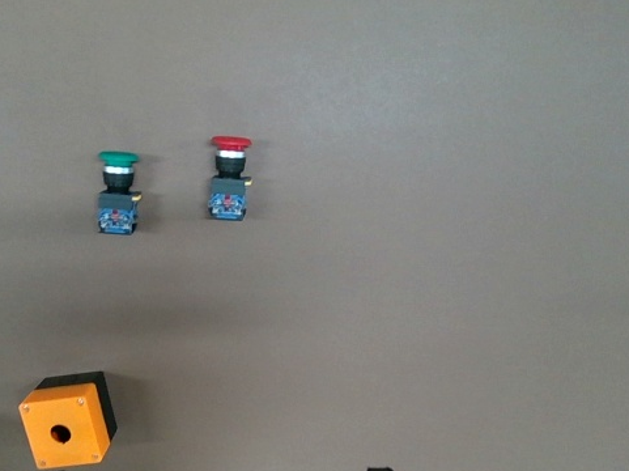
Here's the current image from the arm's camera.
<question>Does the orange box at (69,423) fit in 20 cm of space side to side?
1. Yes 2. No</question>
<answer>1</answer>
